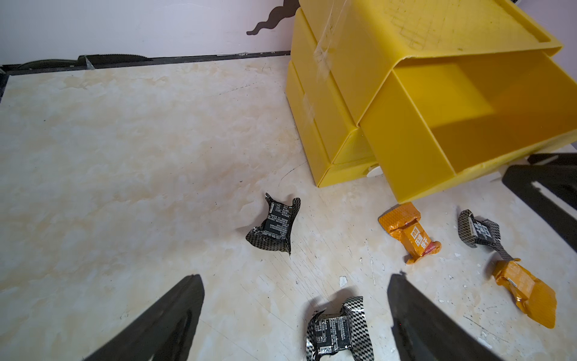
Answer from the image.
how far left or right do the fingers have to go to be in line with the black cookie packet at (269, 237)
left 0.029 m
After a 0.36 m push forward along its pointing axis, is the end effector still shy of the black cookie packet at (269, 237)?
no
